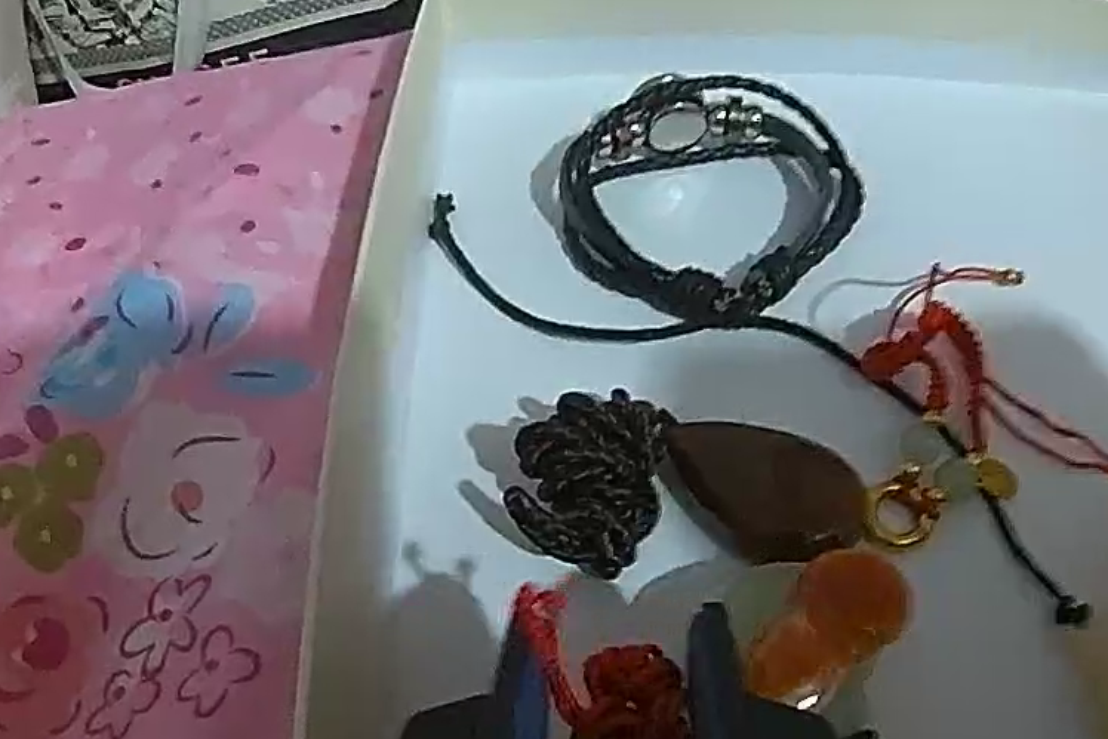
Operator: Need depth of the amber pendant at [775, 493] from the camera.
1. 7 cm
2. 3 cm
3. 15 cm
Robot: 3
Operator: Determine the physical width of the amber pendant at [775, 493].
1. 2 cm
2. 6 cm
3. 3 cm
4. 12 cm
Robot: 3
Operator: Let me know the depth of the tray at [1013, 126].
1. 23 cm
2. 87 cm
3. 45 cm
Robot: 1
